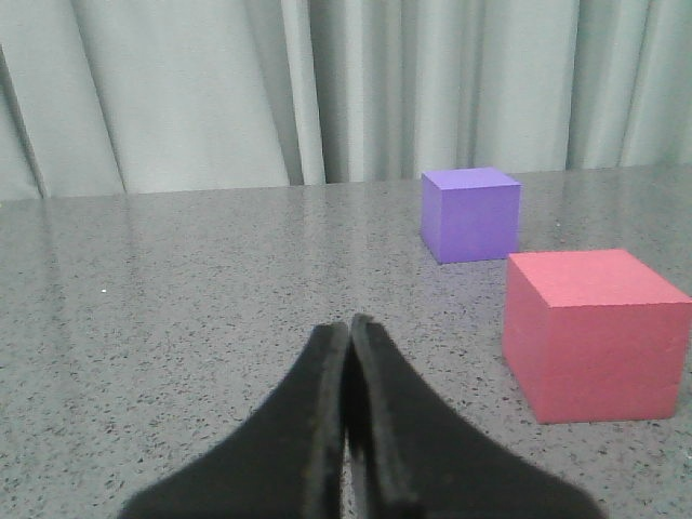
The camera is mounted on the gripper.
The picture puts pixel [108, 443] at a depth of 24 centimeters.
The picture puts the pink cube at [589, 333] at a depth of 22 centimeters.
The picture puts the purple cube at [470, 213] at a depth of 40 centimeters.
The picture puts pixel [183, 409] at a depth of 26 centimeters.
The picture puts pixel [431, 486] at a depth of 6 centimeters.
The picture puts pixel [191, 380] at a depth of 28 centimeters.
